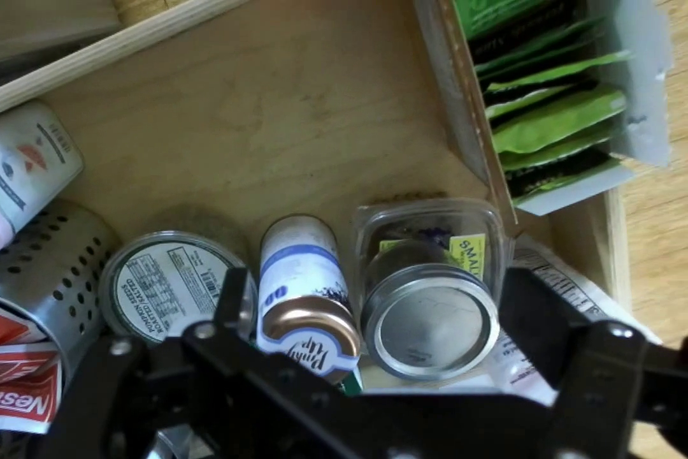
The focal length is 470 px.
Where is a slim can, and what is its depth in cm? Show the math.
Location: (295, 268)
Edge pixels: (259, 296), (348, 300)
Size in pixels = √((348 - 259)² + (300 - 296)²) = 89 px
Real size ≈ 6.0 cm
Distance from the camera = focal length · real size / size in pixels = 470 · 6.0 / 89 = 31.7 cm
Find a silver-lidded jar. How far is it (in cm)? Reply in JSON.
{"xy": [433, 322], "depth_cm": 30.1}
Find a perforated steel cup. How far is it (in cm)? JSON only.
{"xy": [76, 275], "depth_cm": 33.0}
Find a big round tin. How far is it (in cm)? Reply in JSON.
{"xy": [169, 285], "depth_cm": 35.1}
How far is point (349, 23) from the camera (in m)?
0.335
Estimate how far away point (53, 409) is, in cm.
30.5
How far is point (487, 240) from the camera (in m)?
0.343
